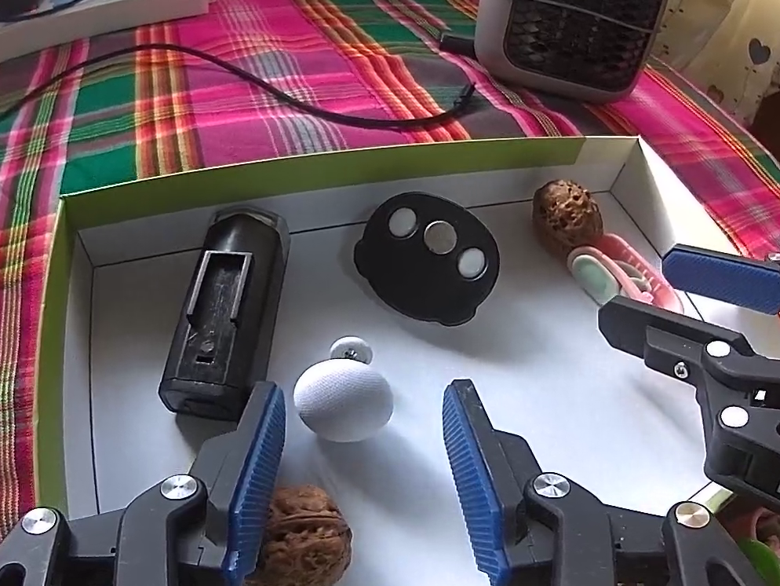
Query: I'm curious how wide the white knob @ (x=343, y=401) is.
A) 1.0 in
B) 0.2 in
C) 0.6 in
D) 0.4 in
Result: A) 1.0 in
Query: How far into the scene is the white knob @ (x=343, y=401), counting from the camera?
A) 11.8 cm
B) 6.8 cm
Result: A) 11.8 cm
